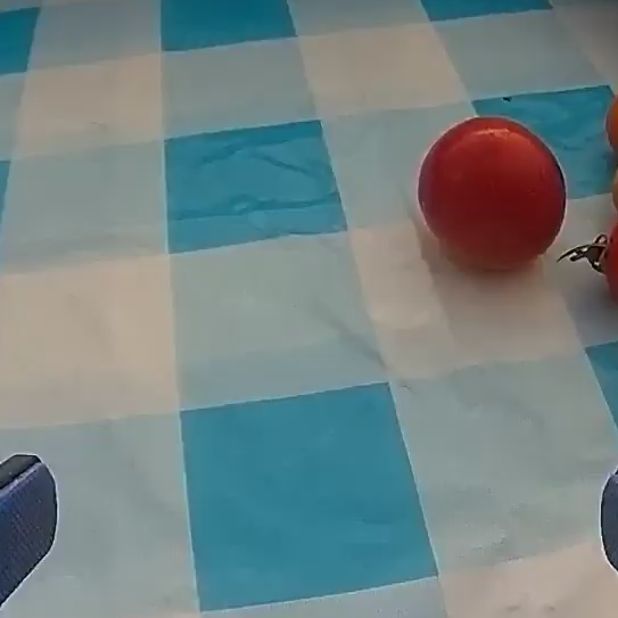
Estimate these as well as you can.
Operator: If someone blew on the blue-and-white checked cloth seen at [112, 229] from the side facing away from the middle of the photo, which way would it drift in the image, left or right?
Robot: right
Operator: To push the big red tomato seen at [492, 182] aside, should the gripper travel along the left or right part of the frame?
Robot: right
